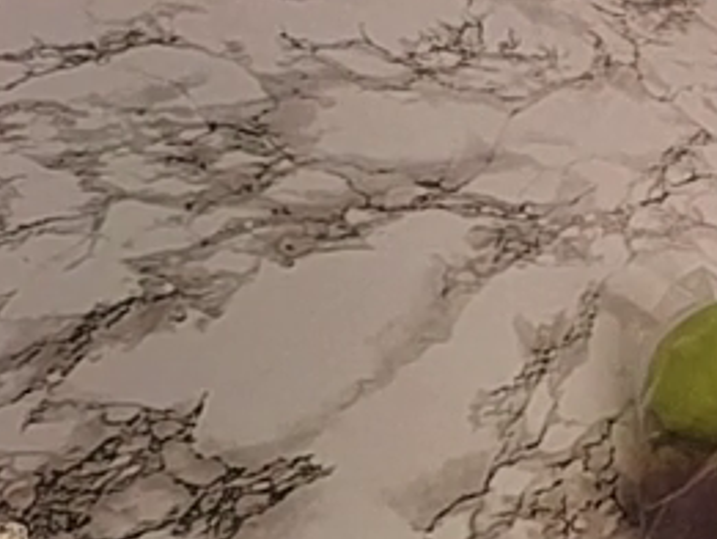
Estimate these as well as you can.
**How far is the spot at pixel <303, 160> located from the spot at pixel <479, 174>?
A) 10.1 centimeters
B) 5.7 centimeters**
A

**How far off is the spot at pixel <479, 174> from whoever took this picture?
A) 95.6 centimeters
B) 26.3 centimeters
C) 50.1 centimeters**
C

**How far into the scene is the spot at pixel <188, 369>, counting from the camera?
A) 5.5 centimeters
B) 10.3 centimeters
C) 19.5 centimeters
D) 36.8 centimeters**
D

